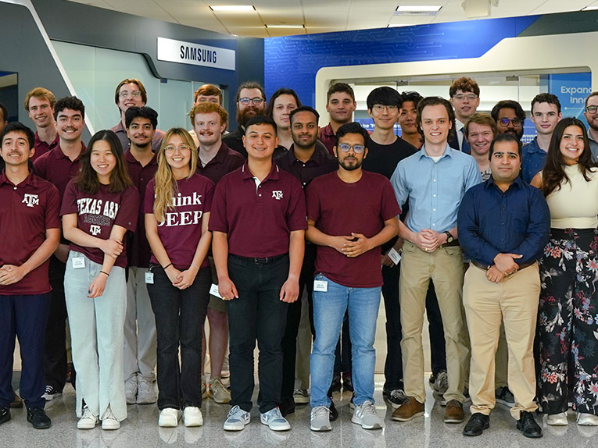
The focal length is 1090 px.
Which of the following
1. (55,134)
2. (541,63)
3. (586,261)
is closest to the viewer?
(586,261)

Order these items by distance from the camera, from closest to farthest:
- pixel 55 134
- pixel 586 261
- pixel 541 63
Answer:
pixel 586 261
pixel 55 134
pixel 541 63

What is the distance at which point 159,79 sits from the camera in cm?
1182

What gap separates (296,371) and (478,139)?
1.60 metres

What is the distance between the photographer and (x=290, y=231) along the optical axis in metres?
5.21

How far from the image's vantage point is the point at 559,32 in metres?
10.4

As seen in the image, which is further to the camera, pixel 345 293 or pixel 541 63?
pixel 541 63

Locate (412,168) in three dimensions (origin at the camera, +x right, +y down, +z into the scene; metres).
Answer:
(0.56, -0.28, 5.36)

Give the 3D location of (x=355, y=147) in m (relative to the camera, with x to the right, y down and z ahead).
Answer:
(0.27, -0.37, 5.20)

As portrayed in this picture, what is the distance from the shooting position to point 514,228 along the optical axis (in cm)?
502

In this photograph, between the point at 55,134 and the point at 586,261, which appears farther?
the point at 55,134

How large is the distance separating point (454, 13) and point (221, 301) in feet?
22.1

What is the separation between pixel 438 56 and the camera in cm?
1124

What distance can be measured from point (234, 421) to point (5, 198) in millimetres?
1538

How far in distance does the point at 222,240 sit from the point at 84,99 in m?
6.00

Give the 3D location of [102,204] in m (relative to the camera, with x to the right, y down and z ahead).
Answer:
(-0.95, -0.10, 5.27)

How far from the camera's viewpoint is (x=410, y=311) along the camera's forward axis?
541cm

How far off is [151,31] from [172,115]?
952 mm

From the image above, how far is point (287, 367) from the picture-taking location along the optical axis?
5.61 m

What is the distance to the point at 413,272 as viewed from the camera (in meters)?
5.38

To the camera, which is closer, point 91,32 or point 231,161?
point 231,161

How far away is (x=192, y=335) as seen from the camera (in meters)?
5.31

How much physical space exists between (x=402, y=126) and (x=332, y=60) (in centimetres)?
581
